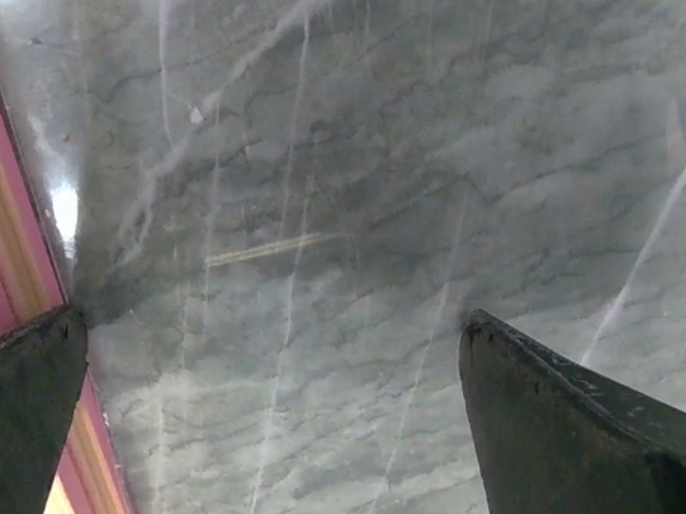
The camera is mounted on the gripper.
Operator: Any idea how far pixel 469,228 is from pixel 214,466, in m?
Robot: Just about 0.099 metres.
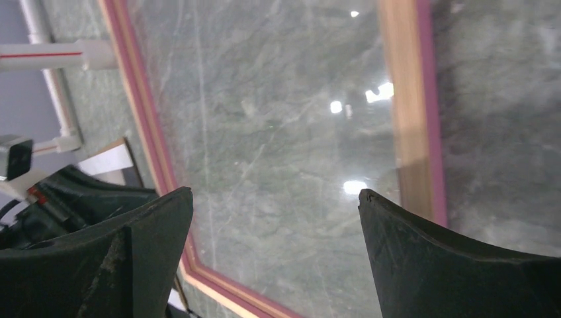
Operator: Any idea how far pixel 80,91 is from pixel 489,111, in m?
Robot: Just about 0.654 metres.
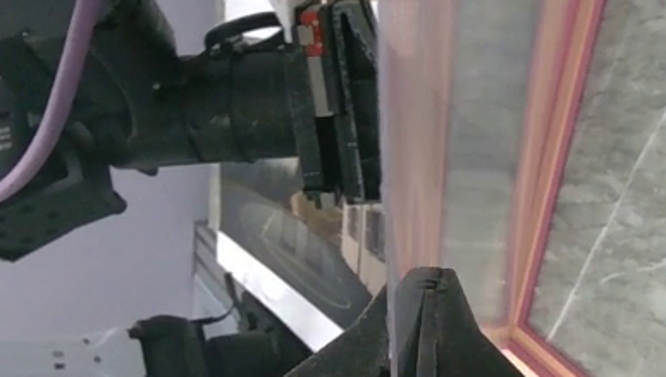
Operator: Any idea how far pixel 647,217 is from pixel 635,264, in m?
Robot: Just about 0.024 metres.
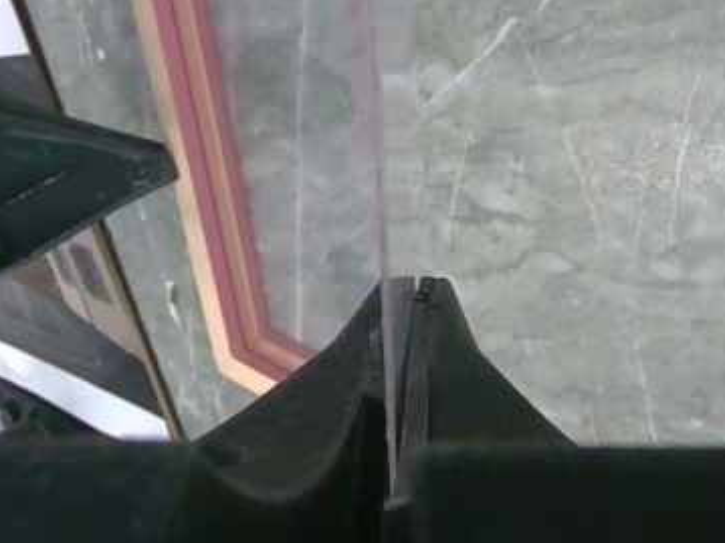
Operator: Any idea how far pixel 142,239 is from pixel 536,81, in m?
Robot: Just about 0.285 metres.
